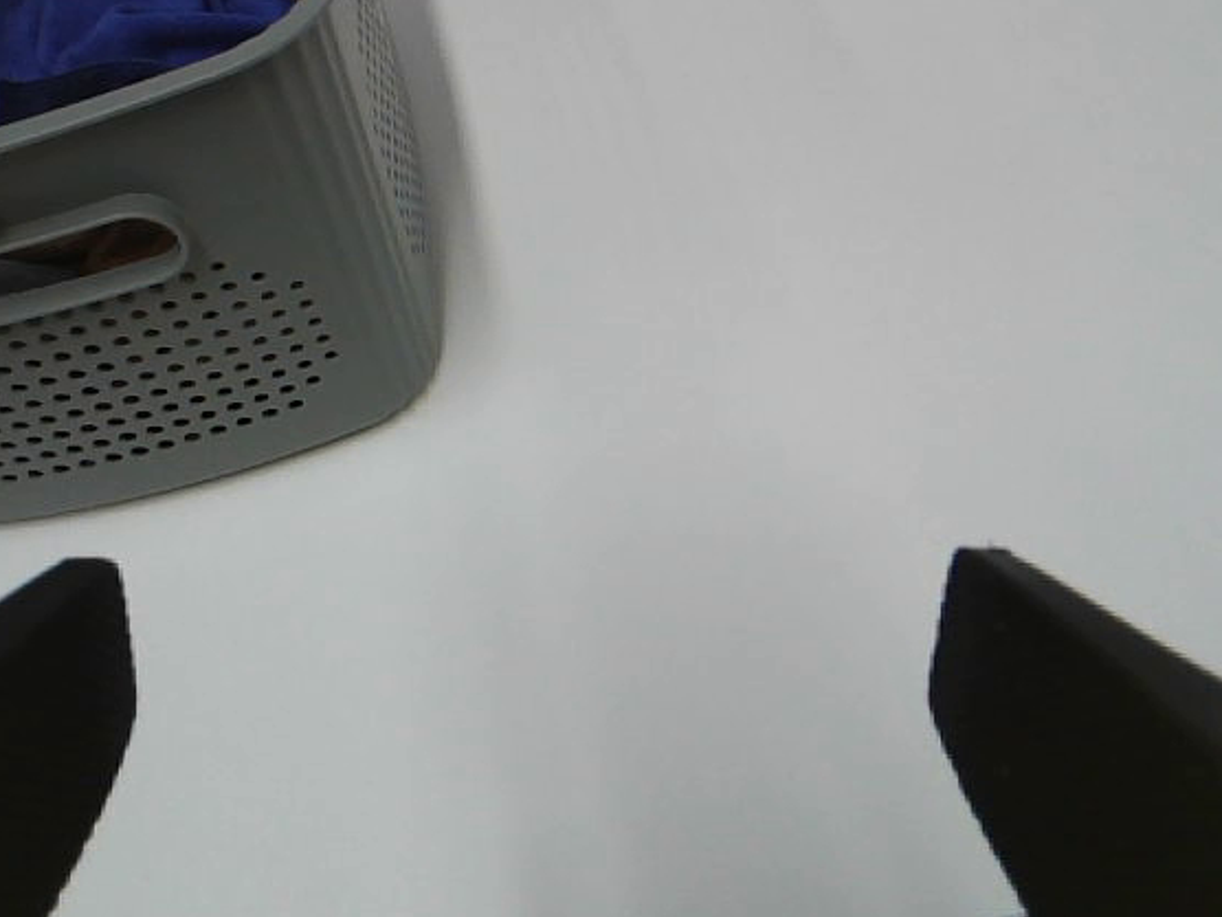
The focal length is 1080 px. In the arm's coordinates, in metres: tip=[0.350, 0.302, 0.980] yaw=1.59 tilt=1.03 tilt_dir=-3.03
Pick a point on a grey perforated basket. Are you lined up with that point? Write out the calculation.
Grey perforated basket: at (165, 337)
Spot straight below the gripper: below the image
Error right in the image ≈ -0.149 m
Error up in the image ≈ 0.183 m
Image right, in the arm's axes = (cos(yaw), sin(yaw)) = (cos(1.59), sin(1.59)) = (-0.019, 1.000)
Image up, in the arm's axes = (-sin(yaw), cos(yaw)) = (-1.000, -0.019)
Move = error right × image right + error up × image up = -0.149 × (-0.019, 1.000) + 0.183 × (-1.000, -0.019) = (-0.180, -0.152) m
Target = tip + move = (0.350, 0.302) + (-0.180, -0.152) = (0.170, 0.150) m
Length of the move = √((-0.180)² + (-0.152)²) = 0.236 m
Lined up (within 0.02 m)? 0.236 ≥ 0.02, so no
